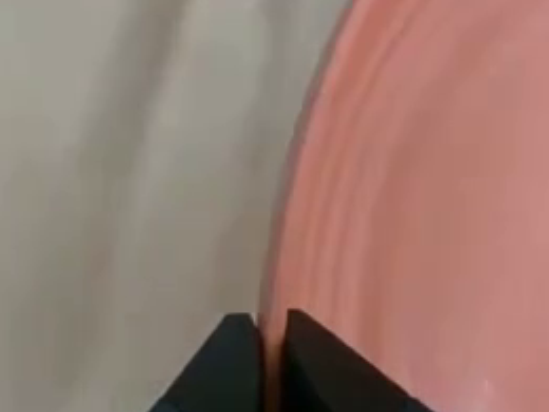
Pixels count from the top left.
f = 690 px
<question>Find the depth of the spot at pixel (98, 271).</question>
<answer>0.278 meters</answer>
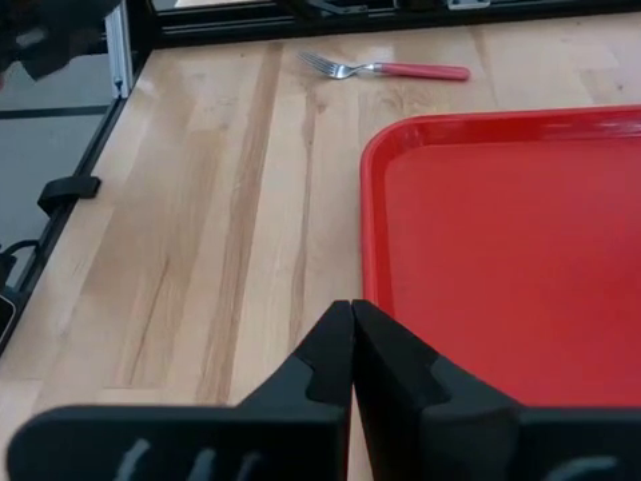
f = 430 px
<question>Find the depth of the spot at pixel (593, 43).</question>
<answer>0.487 meters</answer>
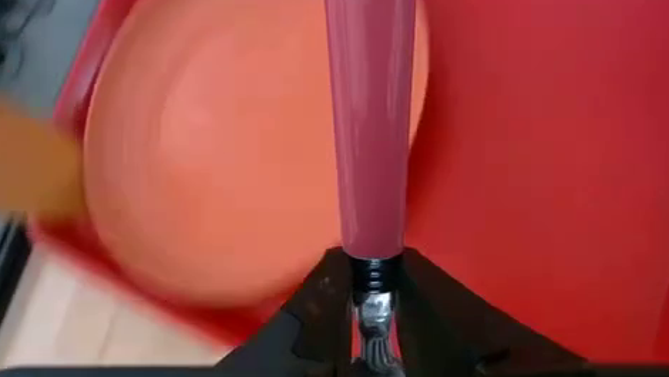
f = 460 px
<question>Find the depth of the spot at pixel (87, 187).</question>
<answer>0.329 meters</answer>
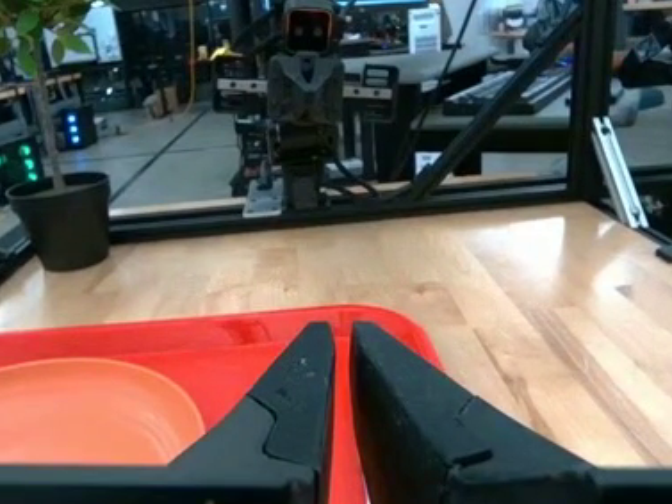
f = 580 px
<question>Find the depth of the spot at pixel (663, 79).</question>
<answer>0.876 meters</answer>
